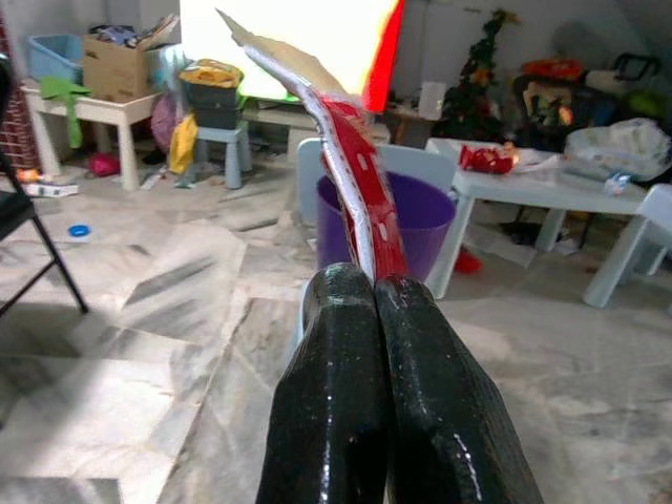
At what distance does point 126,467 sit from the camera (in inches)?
35.47

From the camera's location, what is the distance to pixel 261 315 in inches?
53.63

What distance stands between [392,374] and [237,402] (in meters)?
1.103

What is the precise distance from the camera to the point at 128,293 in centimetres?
137.7

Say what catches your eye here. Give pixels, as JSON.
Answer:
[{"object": "bin", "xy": [415, 215]}]

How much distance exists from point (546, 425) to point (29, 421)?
1.267 meters

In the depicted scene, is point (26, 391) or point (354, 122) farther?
point (26, 391)

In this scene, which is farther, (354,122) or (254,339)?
(254,339)

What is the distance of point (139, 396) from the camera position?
3.446ft

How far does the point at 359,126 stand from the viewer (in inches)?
5.25

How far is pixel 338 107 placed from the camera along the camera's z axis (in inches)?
5.25

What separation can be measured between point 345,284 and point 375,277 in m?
0.021

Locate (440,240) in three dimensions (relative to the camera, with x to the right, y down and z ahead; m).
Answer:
(0.191, -0.013, 0.786)

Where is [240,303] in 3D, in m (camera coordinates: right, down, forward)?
(-0.317, 0.184, 1.396)

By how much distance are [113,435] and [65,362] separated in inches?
11.21

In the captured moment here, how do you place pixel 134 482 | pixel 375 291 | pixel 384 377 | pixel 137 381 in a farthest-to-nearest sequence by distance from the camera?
1. pixel 137 381
2. pixel 134 482
3. pixel 375 291
4. pixel 384 377

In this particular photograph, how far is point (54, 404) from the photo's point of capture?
1.004m

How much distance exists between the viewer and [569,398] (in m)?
1.219
